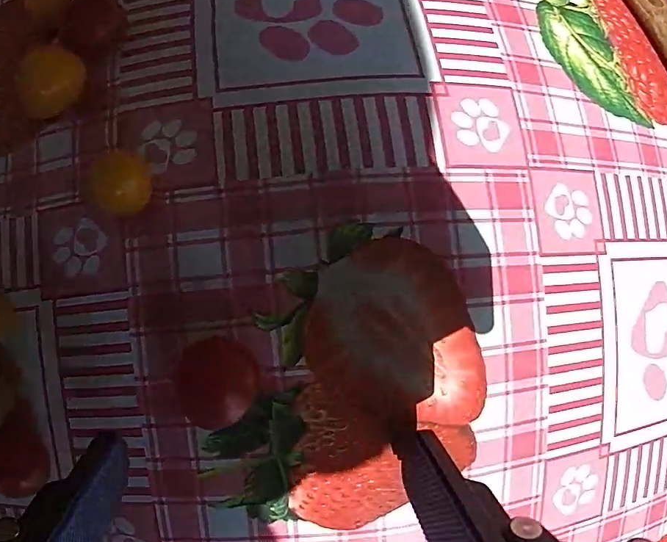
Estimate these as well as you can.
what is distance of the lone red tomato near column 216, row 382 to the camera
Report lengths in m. 0.107m
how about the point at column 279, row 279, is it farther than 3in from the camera yes
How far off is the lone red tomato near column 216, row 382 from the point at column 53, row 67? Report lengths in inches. 4.1in
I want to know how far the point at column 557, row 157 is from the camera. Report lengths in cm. 13.6cm
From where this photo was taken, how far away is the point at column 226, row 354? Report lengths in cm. 11.0cm
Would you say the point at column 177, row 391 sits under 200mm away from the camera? yes
